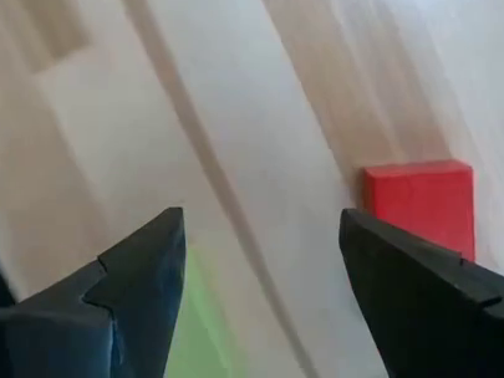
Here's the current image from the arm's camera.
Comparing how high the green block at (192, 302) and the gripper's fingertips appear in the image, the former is lower.
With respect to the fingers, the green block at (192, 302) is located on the left.
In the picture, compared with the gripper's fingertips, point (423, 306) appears lower.
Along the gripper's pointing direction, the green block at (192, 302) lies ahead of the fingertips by 2.4 cm.
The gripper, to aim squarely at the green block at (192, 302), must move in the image down.
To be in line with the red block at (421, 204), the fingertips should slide 4.7 cm right.
